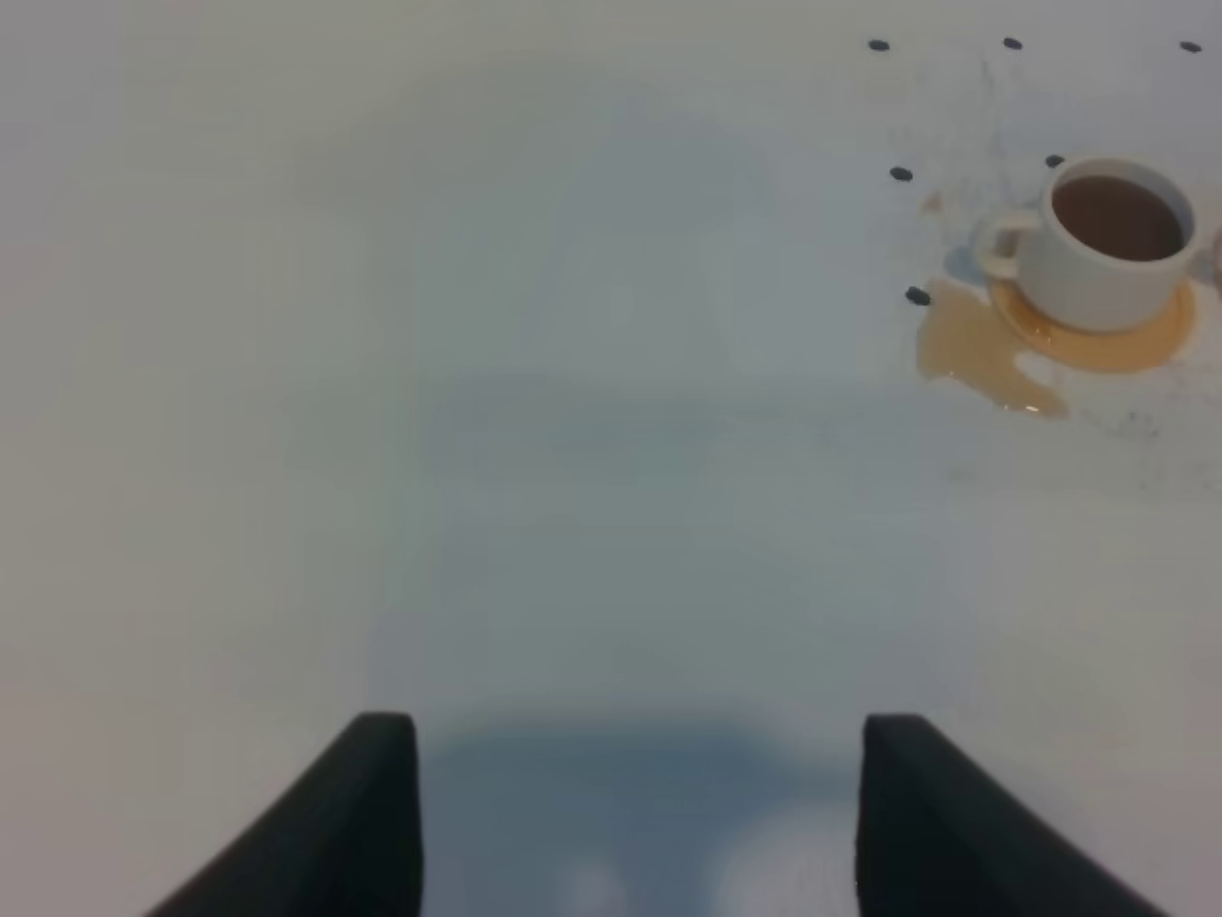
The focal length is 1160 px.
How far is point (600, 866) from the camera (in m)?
0.29
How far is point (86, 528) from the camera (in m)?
0.35
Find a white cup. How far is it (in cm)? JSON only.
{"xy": [1093, 291], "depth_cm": 37.5}
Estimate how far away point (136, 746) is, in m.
0.31
